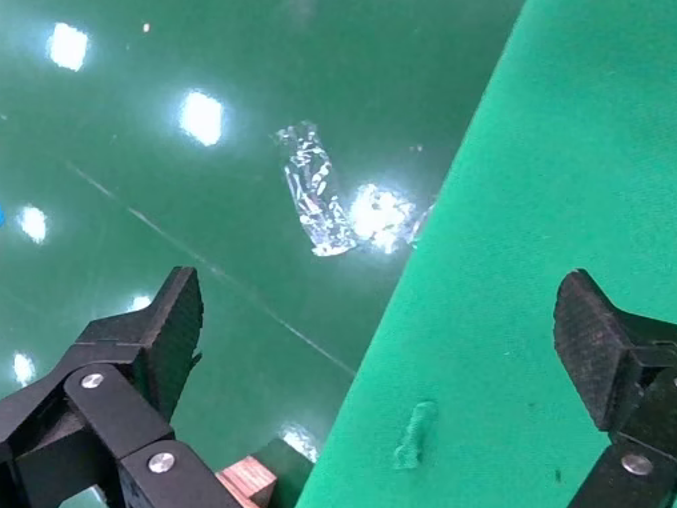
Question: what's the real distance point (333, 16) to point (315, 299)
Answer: roughly 15.3 centimetres

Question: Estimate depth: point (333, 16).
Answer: roughly 30.4 centimetres

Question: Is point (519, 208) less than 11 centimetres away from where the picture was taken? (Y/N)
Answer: N

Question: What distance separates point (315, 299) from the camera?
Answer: roughly 33.0 centimetres

